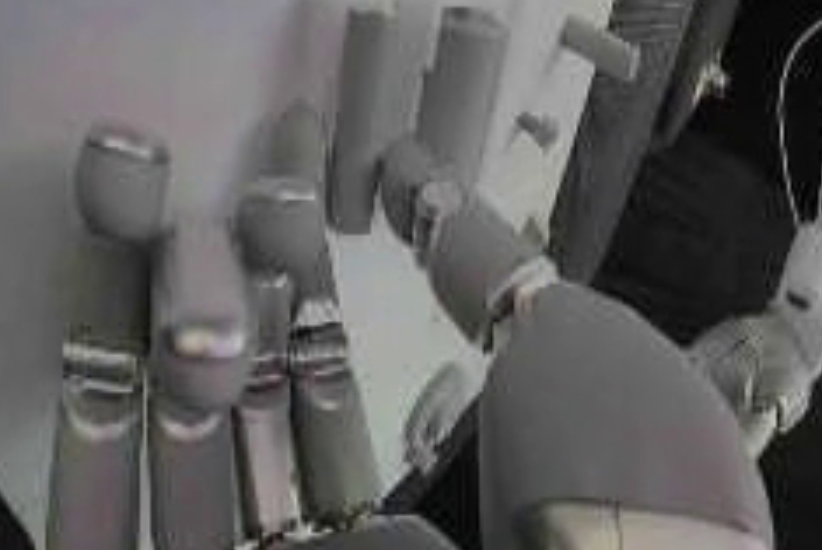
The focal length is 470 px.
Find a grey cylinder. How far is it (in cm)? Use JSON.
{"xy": [459, 92], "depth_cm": 14.1}
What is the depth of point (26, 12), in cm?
6.9
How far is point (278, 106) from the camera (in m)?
0.126
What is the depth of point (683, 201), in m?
1.753
